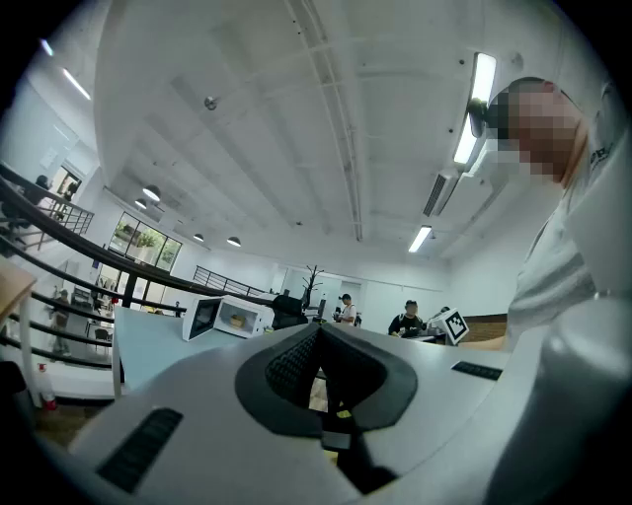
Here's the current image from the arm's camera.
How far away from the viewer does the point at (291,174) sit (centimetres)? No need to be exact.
about 322 cm
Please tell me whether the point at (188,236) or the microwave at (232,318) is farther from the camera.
the point at (188,236)
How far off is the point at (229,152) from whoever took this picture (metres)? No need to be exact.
about 2.76 m
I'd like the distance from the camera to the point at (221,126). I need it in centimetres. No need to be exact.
about 218 cm
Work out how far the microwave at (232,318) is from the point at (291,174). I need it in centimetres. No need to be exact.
about 316 cm
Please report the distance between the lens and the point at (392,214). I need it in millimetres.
about 3477 mm
